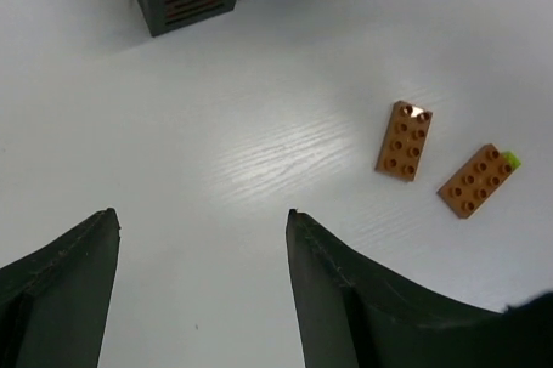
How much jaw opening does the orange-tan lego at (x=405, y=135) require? 3.4 centimetres
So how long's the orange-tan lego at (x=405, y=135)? 6.3 centimetres
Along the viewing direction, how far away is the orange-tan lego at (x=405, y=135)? 40.3 centimetres
